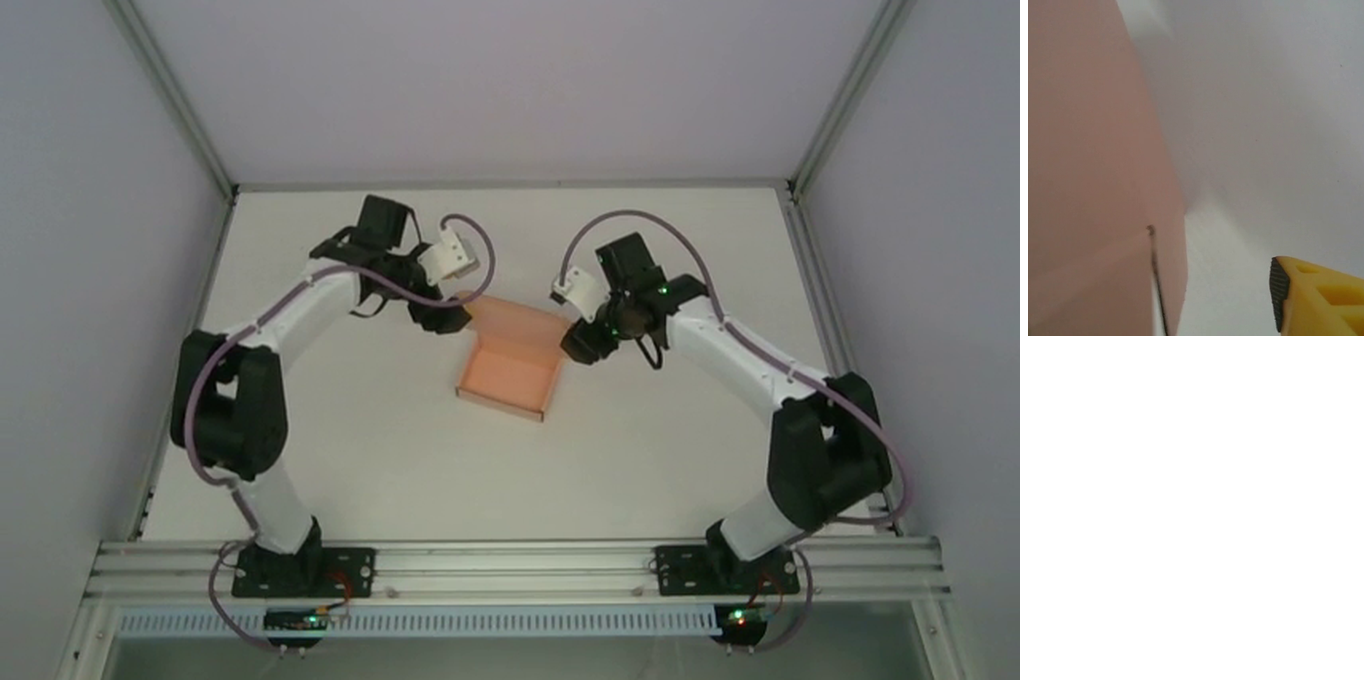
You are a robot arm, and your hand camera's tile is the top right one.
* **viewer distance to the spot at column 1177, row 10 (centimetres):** 22.6
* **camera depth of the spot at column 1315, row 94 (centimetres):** 21.6
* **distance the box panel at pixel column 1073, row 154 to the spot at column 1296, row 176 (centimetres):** 16.9
